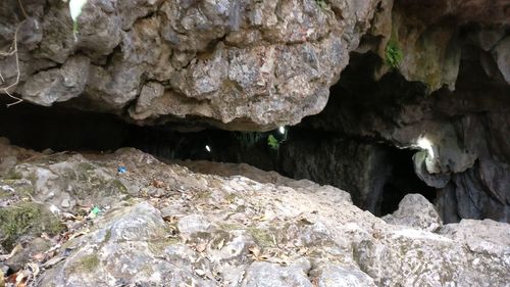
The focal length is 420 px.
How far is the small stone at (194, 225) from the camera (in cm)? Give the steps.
Edge pixels: (176, 226), (211, 222)
Real size: about 32.9 cm
Apparent size = sqrt((211 - 176)^2 + (226 - 222)^2) = 35 px
Distance = focal length * real size / apparent size = 420 * 32.9 / 35 = 394.8 cm
